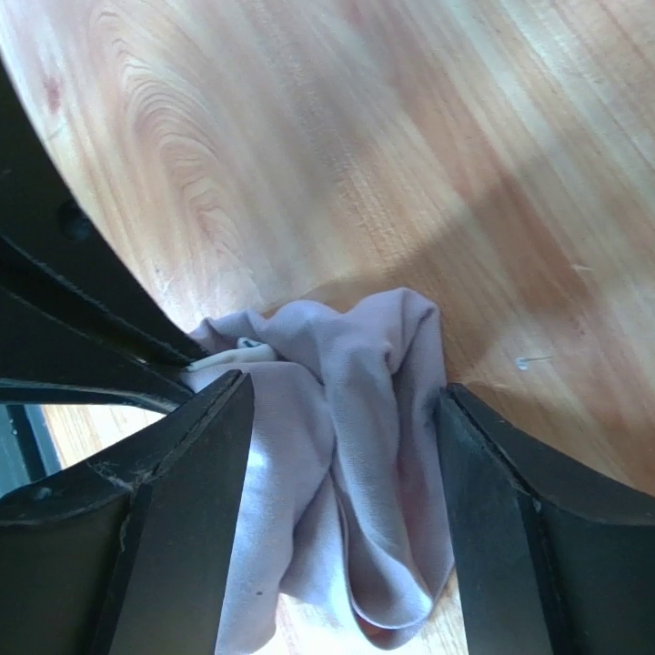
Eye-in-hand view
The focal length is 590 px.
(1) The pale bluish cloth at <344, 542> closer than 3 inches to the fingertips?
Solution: Yep
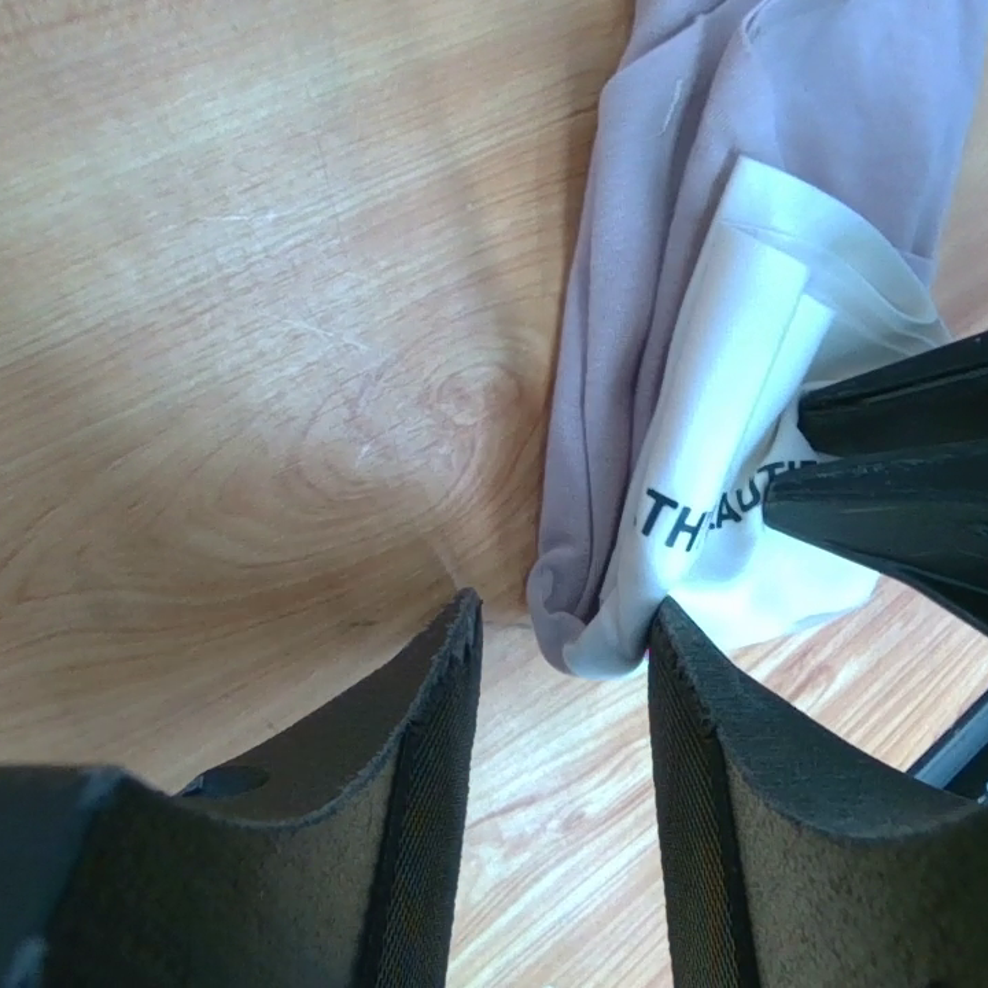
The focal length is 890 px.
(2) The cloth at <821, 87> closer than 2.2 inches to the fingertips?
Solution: Nope
